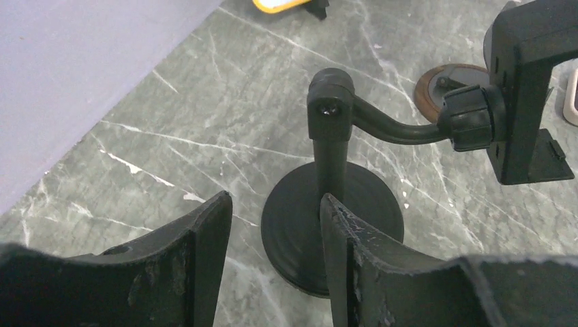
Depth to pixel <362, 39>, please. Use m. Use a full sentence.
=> Relative to the camera, pixel <362, 39> sits at a depth of 0.364 m.
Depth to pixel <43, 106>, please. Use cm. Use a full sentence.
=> Pixel <43, 106> is at a depth of 29.5 cm.
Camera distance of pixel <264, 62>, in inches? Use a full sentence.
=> Pixel <264, 62> lies at roughly 14.3 in from the camera.
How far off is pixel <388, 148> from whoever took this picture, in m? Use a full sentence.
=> The range from the camera to pixel <388, 148> is 0.274 m.
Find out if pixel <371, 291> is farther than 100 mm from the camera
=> No.
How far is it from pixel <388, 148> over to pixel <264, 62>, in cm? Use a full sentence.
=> The estimated distance from pixel <264, 62> to pixel <388, 148> is 18.8 cm.
